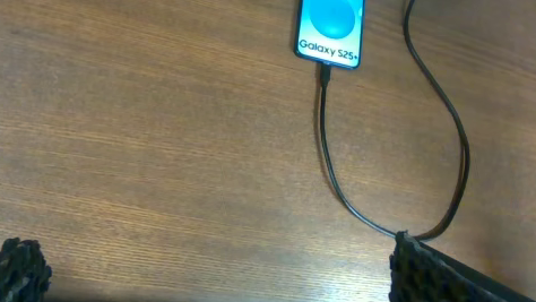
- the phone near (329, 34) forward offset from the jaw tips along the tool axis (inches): 13.0
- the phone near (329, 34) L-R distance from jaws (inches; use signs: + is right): 4.6
